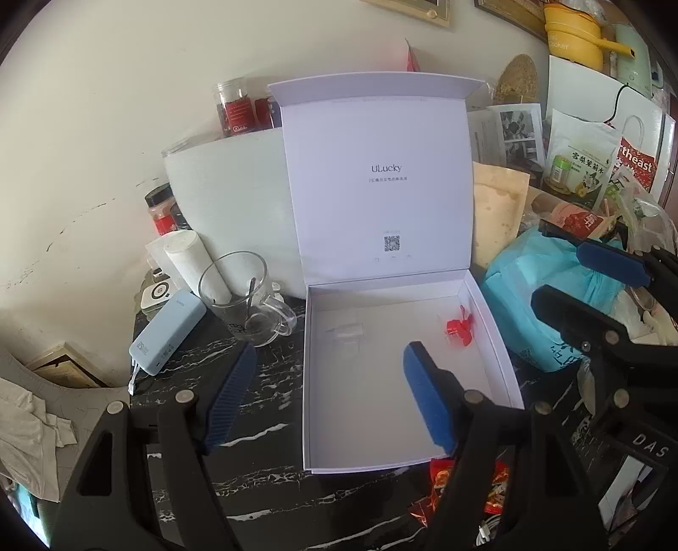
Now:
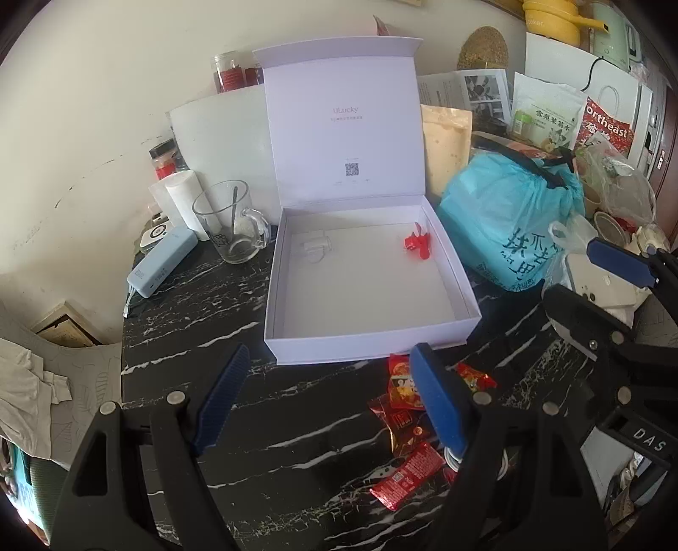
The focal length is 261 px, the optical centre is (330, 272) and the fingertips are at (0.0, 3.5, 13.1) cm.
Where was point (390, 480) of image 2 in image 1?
out of view
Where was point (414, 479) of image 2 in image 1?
out of view
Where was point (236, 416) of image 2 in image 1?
[271, 519]
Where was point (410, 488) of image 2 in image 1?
out of view
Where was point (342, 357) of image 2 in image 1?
[381, 465]
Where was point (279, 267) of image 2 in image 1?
[309, 365]
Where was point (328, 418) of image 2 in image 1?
[368, 525]
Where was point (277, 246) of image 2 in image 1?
[306, 340]
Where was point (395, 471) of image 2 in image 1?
out of view
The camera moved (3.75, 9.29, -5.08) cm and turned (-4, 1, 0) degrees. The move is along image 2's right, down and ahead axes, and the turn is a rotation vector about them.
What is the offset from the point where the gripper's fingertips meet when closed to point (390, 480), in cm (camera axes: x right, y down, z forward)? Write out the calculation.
Same point in image 1: out of view, so can't triangulate
Depth ≈ 18.2 cm
Right of the camera ≈ 5.7 cm
Down from the camera ≈ 19.6 cm
Offset = (right, down, depth) - fingertips = (5.7, 19.6, 18.2) - (0.0, 3.5, 13.1) = (5.7, 16.1, 5.1) cm
Between the fingers? no
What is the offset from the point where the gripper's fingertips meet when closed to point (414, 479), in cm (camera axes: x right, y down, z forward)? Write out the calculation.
Same point in image 1: out of view, so can't triangulate
Depth ≈ 17.7 cm
Right of the camera ≈ 7.9 cm
Down from the camera ≈ 19.3 cm
Offset = (right, down, depth) - fingertips = (7.9, 19.3, 17.7) - (0.0, 3.5, 13.1) = (7.9, 15.8, 4.6) cm
Between the fingers? no
